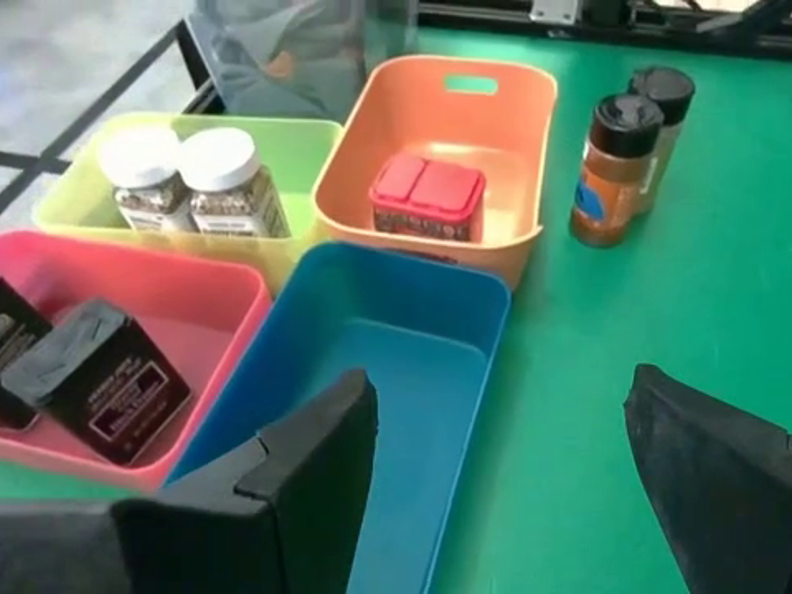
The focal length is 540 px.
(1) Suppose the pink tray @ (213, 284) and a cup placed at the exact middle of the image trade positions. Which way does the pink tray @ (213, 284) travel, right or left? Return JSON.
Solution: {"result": "right"}
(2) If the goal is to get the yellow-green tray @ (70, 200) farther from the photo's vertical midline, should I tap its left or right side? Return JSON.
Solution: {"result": "right"}
